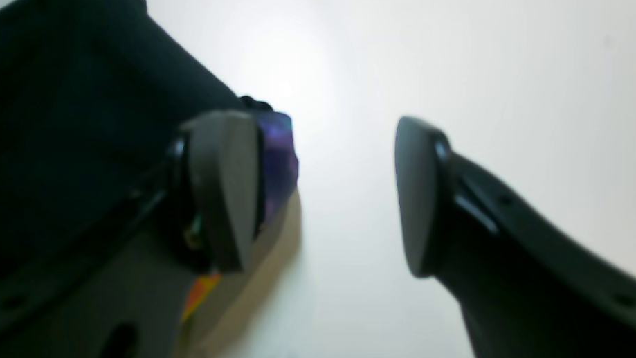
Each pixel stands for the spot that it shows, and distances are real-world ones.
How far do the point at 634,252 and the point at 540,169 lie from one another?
0.074 m

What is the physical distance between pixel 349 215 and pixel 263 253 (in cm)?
5.4

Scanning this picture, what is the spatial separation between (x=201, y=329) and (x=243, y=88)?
144mm

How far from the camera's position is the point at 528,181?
0.239 metres

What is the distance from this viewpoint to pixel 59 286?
5.8 centimetres

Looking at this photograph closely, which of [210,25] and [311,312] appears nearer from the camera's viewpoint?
[311,312]

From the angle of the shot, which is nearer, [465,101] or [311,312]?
[311,312]

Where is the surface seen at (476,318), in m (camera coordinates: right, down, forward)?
(0.034, 0.030, 0.081)

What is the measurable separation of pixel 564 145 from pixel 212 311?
0.799 ft

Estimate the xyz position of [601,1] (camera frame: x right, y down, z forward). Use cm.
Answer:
(22.9, -14.3, 29.6)

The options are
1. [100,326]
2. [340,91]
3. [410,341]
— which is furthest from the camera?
[340,91]

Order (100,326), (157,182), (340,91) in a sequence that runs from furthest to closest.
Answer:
(340,91)
(157,182)
(100,326)

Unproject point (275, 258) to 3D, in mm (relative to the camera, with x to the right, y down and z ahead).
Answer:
(-23, 44, 211)

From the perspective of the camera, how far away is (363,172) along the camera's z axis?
9.13 inches

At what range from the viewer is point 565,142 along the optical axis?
25.0 cm

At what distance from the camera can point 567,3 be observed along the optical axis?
29.2 centimetres

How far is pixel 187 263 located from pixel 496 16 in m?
0.291

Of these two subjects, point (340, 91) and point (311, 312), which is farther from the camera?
point (340, 91)

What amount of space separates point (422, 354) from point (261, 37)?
0.219 metres

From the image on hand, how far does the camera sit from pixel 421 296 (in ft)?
0.691

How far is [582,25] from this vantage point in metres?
0.286

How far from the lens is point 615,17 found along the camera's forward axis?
11.47 inches

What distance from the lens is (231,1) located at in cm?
26.6
